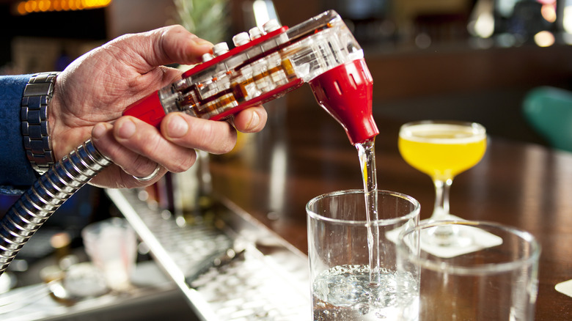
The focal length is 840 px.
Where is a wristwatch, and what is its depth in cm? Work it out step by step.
Position in the image: (37, 120)
Edge pixels: (37, 172), (38, 73)
Size in the image = √((38 − 37)² + (172 − 73)²) = 99 px
Actual size ≈ 7.8 cm
Depth = focal length × actual size ÷ size in the image = 840 × 7.8 ÷ 99 = 66.2 cm
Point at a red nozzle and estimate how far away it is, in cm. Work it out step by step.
Position in the image: (348, 98)
Edge pixels: (335, 67), (366, 140)
Size in the image = √((366 − 335)² + (140 − 67)²) = 79 px
Actual size ≈ 5.1 cm
Depth = focal length × actual size ÷ size in the image = 840 × 5.1 ÷ 79 = 54.2 cm
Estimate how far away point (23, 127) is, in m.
0.661
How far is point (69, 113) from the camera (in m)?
0.707
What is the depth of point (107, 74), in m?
0.676
